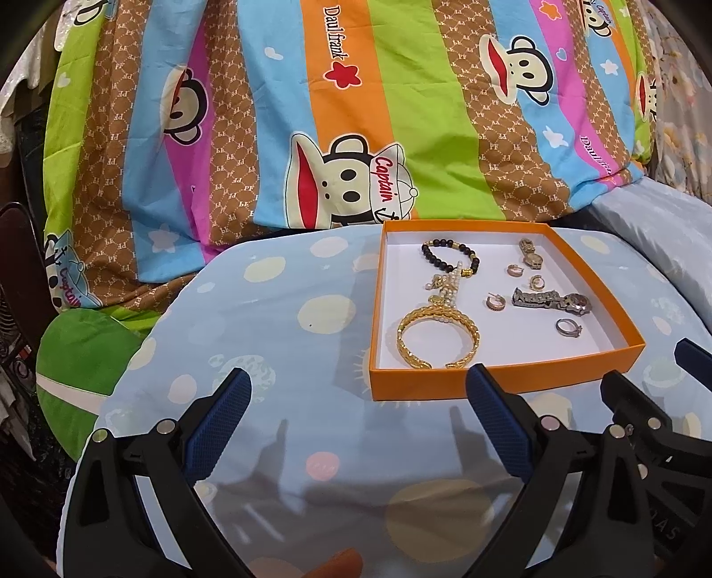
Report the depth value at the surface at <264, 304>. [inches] 10.0 in from the camera.
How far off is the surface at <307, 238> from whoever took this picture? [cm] The depth is 36.0 cm.
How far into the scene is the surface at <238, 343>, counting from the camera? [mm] 214 mm, roughly.
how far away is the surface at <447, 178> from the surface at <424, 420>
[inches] My estimate is 15.7 in.
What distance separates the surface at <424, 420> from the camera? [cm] The surface at <424, 420> sits about 14.4 cm away.
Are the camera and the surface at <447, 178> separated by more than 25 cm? Yes.
